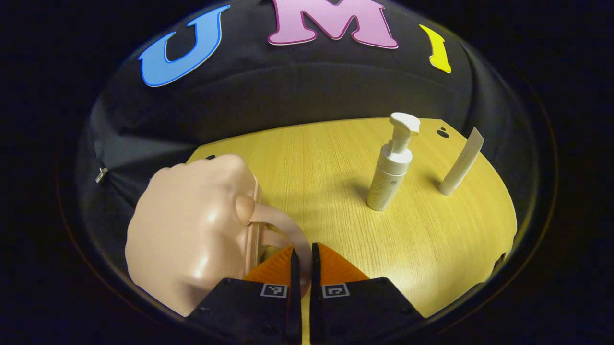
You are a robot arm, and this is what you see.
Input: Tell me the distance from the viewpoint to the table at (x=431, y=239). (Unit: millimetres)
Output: It's roughly 194 mm from the lens.
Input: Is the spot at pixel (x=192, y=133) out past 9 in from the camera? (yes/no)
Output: Yes
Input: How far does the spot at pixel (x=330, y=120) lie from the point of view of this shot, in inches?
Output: It's about 20.1 in away.
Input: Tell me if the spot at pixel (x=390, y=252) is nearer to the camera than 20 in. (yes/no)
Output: Yes
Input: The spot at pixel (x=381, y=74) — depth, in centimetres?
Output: About 33.2 cm from the camera.
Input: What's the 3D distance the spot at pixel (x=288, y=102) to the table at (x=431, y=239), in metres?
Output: I'd say 0.536 m.
